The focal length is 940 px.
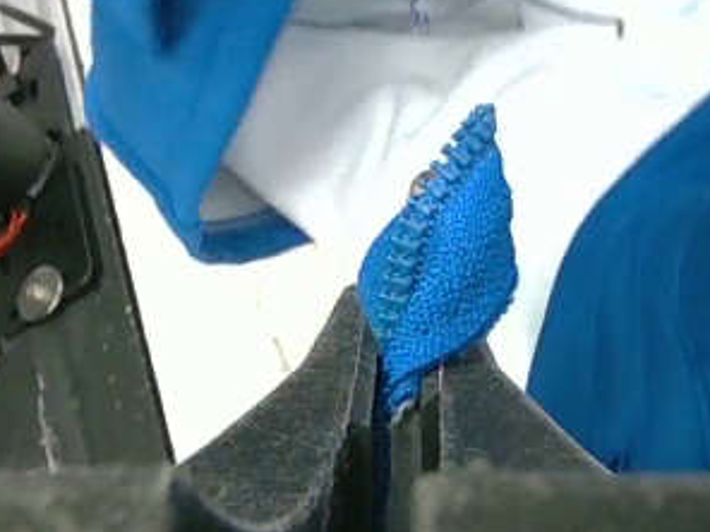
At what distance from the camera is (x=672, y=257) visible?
0.284m

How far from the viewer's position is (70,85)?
1.941 ft

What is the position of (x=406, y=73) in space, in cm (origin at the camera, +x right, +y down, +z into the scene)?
(2.1, -7.6, 36.7)

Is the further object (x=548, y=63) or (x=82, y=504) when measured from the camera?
(x=548, y=63)

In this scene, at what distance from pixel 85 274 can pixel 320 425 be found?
1.453ft

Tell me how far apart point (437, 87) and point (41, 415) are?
0.274m

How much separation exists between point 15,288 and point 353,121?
263 millimetres

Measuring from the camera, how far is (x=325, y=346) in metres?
0.116

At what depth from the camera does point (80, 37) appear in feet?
1.983

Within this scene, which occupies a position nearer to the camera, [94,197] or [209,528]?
[209,528]

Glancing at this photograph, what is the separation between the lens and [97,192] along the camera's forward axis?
539 millimetres

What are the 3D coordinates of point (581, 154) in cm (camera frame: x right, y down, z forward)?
(8.4, -4.1, 34.1)

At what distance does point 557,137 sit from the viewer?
0.345 meters

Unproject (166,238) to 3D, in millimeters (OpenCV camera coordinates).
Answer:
(-97, -15, 504)

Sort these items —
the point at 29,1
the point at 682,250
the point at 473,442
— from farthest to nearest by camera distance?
the point at 29,1 > the point at 682,250 > the point at 473,442

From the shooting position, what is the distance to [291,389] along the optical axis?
0.340 feet

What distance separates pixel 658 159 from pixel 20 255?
1.207 feet

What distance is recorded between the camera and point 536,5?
34.8cm

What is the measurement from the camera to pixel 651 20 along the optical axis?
32.5 centimetres

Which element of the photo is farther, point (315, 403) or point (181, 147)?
point (181, 147)

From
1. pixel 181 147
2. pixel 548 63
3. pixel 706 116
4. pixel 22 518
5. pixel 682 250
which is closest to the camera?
pixel 22 518

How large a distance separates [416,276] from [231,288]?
0.368 m

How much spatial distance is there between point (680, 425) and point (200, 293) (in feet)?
0.859
